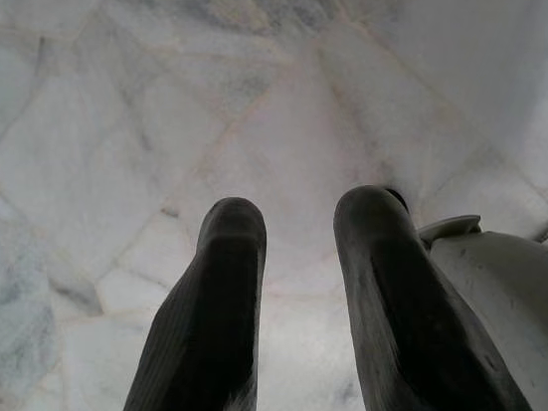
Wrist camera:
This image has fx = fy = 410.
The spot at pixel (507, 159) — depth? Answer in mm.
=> 602 millimetres
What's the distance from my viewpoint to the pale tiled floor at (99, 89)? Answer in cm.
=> 69.2 centimetres
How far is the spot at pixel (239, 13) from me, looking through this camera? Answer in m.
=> 0.641 metres
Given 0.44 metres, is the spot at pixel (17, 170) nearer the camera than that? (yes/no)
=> No
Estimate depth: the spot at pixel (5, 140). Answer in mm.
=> 728 millimetres
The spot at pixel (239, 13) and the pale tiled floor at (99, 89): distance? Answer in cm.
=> 27.1 centimetres
